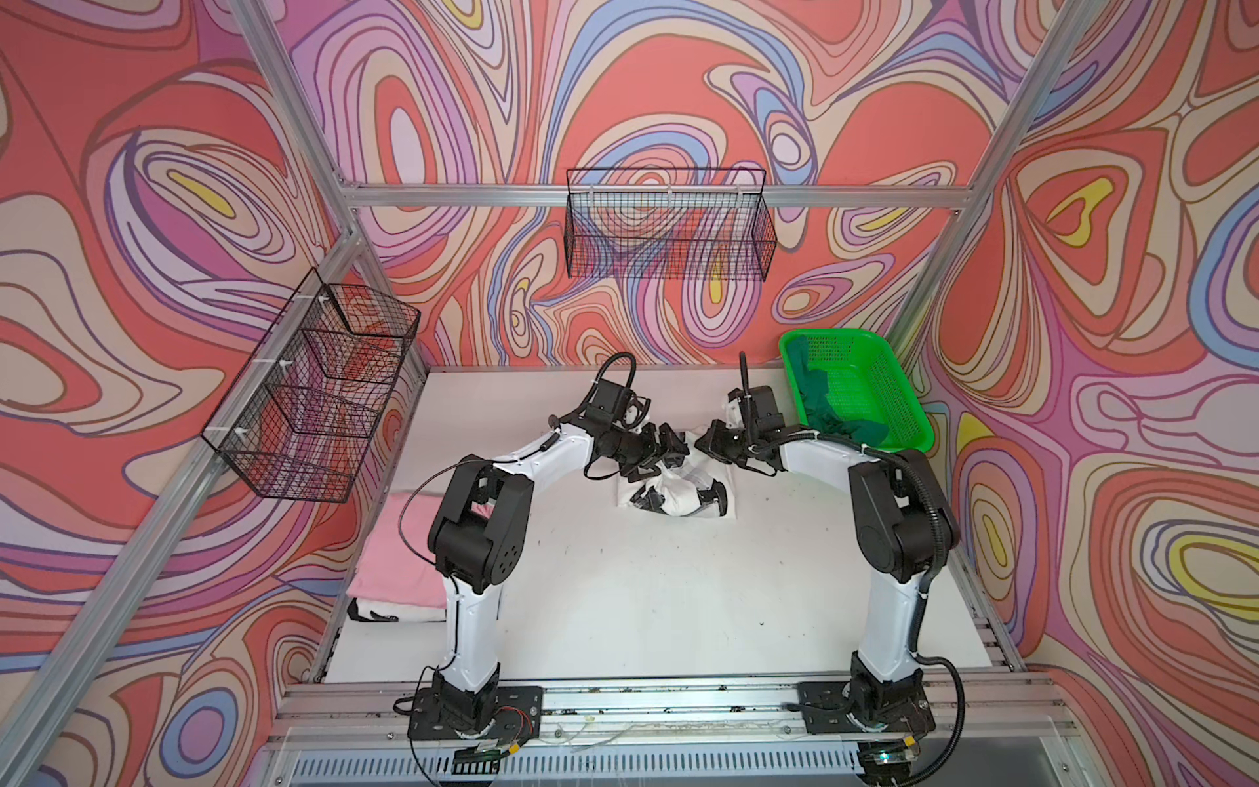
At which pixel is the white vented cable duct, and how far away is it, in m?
(813, 764), 0.709 m
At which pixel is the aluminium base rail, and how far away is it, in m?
(694, 717), 0.750 m
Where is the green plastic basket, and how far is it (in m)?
(867, 377), 1.211 m
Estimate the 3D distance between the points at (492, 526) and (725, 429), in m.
0.528
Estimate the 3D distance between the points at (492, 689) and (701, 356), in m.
0.898
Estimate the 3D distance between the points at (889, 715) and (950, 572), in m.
0.340
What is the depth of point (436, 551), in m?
0.550
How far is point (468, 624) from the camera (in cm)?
58.2
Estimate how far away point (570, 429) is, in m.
0.711
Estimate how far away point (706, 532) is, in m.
0.948
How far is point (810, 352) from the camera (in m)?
1.158
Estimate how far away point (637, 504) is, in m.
0.957
